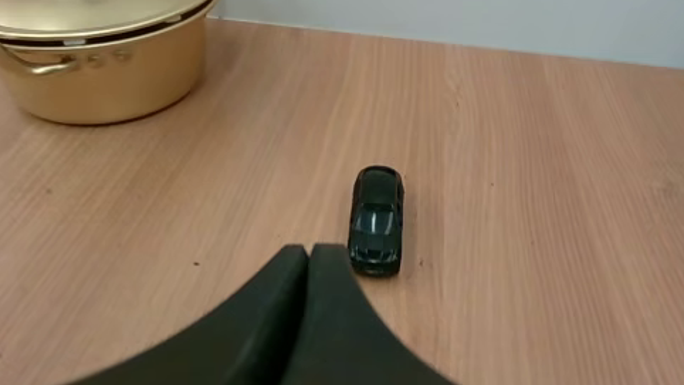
The estimated width of the small black toy car at (376, 215) is 26mm.
The distance between the camera and the small black toy car at (376, 215) comes out to 280mm.
